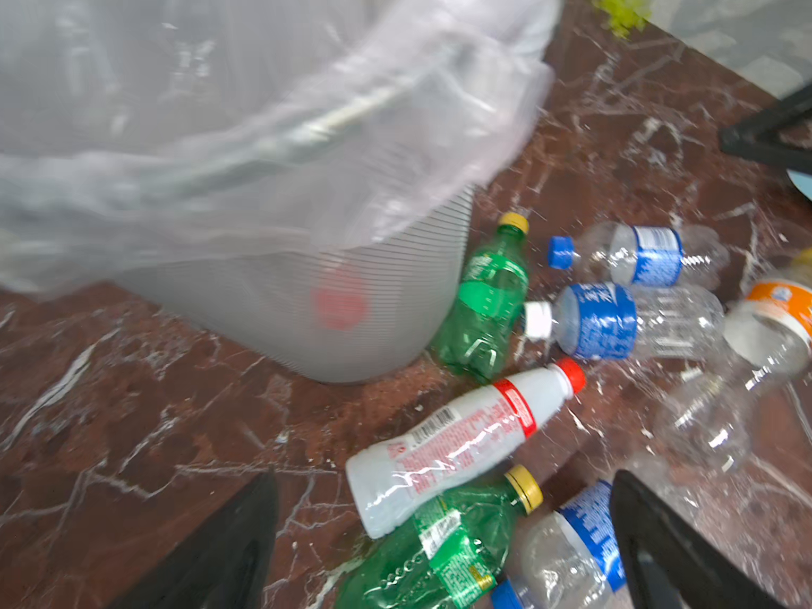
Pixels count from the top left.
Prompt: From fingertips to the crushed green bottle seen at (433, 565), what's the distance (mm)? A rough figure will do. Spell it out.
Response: one hundred ninety-nine millimetres

